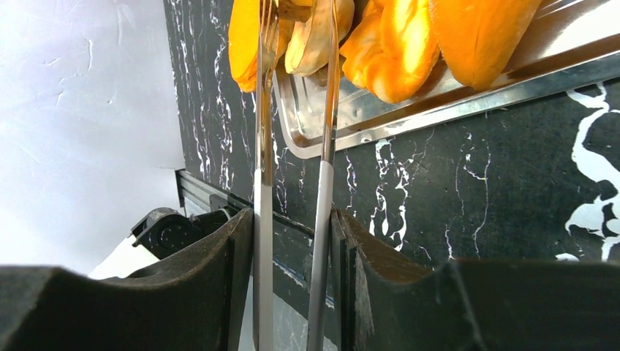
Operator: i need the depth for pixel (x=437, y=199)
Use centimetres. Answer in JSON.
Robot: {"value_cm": 23.1}
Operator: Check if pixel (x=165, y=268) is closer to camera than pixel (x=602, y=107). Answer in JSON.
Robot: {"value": true}
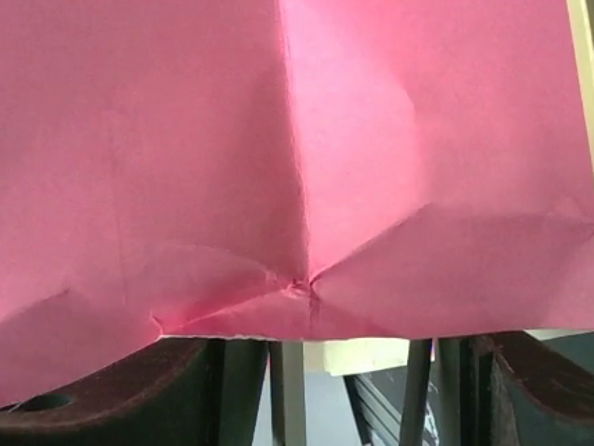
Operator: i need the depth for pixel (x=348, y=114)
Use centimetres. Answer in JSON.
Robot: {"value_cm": 10.6}
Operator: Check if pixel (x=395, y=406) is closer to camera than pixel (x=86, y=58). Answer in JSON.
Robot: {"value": false}
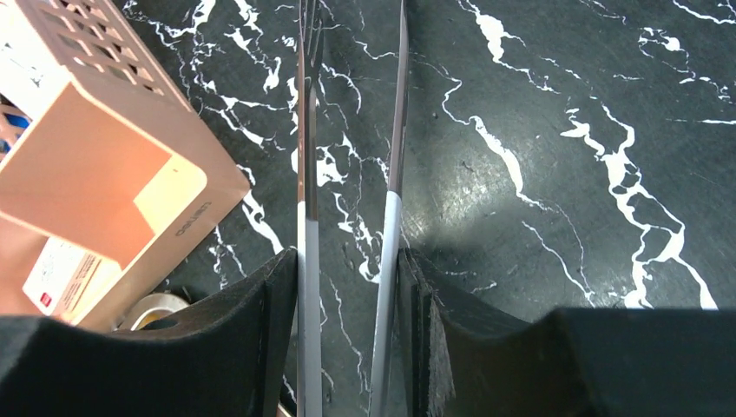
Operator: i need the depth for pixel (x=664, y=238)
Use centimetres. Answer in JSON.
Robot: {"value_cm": 18.1}
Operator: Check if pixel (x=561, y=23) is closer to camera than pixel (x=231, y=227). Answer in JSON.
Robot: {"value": true}
